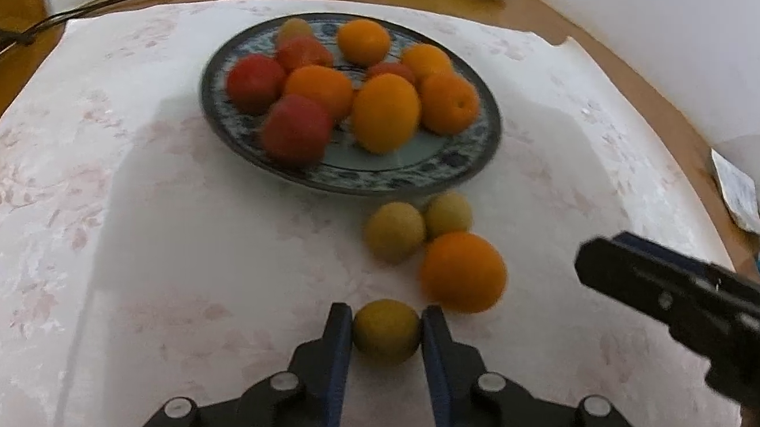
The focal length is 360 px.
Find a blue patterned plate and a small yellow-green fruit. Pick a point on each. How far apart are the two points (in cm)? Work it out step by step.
Blue patterned plate: at (430, 164), depth ~ 17.9 cm
Small yellow-green fruit: at (386, 325), depth ~ 11.2 cm
Difference in the image plane ~ 6.8 cm
Depth difference = 17.9 - 11.2 = 6.7 cm
Total distance = sqrt(difference in the image plane**2 + depth difference**2) = sqrt(6.8**2 + 6.7**2) = 9.5 cm
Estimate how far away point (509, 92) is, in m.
0.257
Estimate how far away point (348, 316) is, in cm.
11.5
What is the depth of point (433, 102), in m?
0.175
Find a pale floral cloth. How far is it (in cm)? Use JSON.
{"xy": [120, 266], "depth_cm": 11.8}
